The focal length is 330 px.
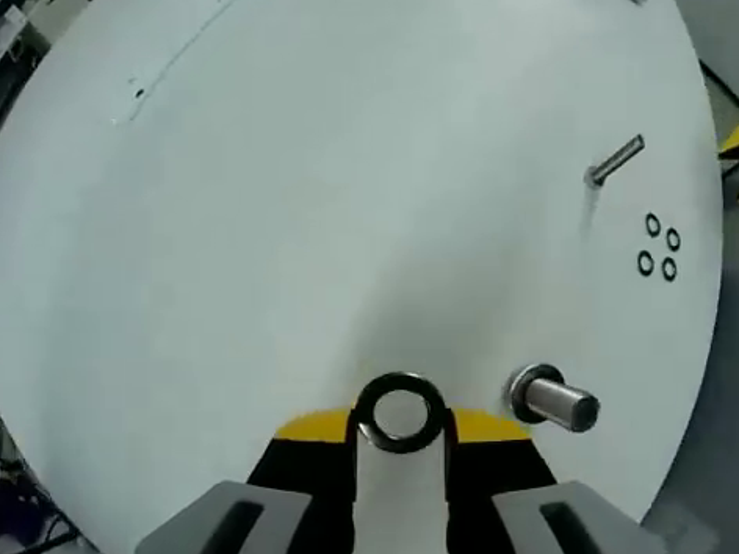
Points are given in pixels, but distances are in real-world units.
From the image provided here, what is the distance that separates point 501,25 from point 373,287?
10.43 inches

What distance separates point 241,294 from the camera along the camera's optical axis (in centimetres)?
20.2

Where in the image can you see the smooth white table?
[345,165]

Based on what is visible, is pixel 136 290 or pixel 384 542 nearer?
pixel 384 542

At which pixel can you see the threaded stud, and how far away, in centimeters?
[553,401], 13.3 centimeters

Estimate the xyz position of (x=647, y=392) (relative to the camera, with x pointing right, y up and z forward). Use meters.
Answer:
(0.202, -0.089, 0.169)

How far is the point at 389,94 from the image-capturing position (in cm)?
21.6

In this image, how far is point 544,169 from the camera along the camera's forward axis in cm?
19.9

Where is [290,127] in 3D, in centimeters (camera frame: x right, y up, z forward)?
(-5.9, 10.7, 21.7)

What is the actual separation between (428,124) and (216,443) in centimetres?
26.4

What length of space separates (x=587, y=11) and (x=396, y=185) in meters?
0.337

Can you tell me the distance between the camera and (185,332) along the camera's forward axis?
0.661 ft

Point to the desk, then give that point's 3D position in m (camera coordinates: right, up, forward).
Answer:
[313, 165], at (-0.038, 0.074, 0.211)

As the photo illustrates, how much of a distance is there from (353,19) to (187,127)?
17.4cm

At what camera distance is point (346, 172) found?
0.684 ft

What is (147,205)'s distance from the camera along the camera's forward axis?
0.219m

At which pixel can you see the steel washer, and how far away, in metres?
(400, 413), 0.185 metres

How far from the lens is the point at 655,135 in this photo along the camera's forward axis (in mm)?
196

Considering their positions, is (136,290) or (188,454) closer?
(188,454)

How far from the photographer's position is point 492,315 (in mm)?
189
